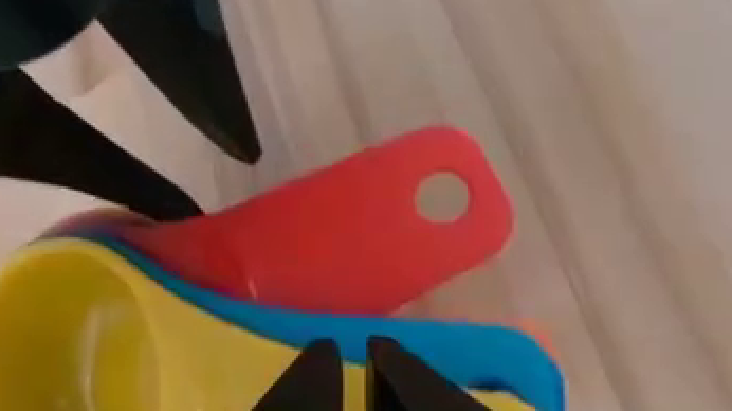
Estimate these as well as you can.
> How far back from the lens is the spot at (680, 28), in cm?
About 16.5 cm from the camera.
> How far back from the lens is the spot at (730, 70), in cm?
About 16.1 cm from the camera.
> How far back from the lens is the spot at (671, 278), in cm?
About 16.1 cm from the camera.
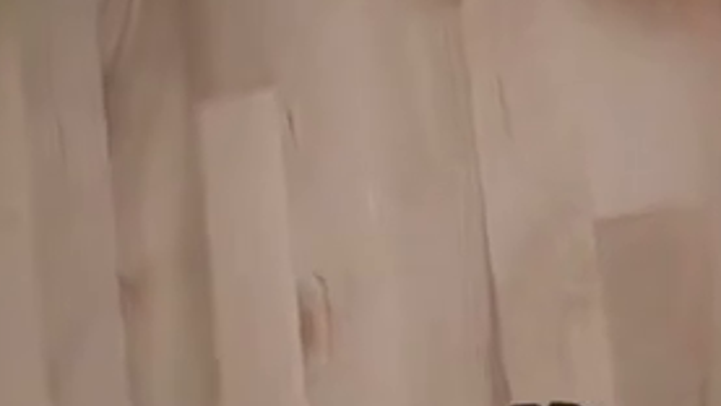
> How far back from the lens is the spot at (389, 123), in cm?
About 38.9 cm from the camera.
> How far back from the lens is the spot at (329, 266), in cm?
About 39.0 cm from the camera.
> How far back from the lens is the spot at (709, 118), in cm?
About 34.0 cm from the camera.
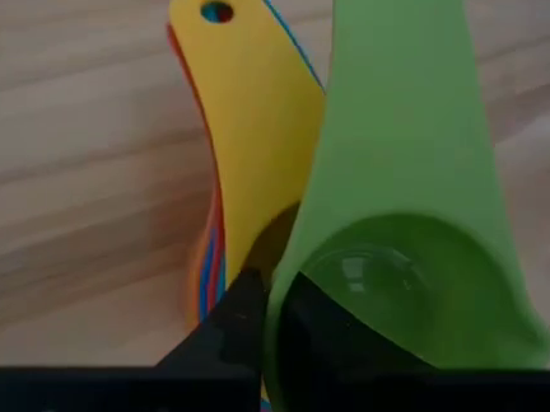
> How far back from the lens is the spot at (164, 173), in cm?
About 16.3 cm from the camera.
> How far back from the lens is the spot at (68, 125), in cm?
About 14.8 cm from the camera.
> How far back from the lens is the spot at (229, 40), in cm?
About 12.3 cm from the camera.
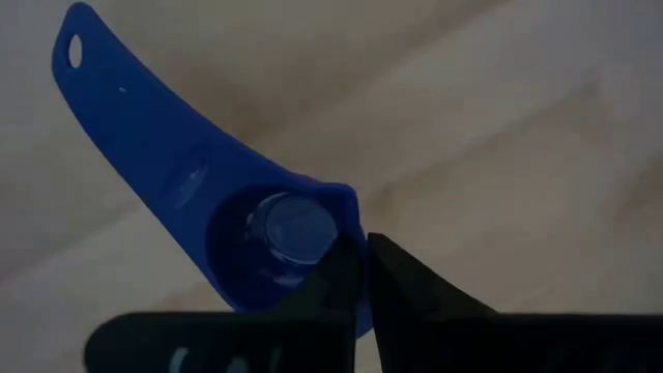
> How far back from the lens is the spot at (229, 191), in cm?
About 10.1 cm from the camera.
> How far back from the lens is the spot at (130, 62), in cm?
About 9.8 cm from the camera.
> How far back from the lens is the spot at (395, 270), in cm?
About 7.6 cm from the camera.
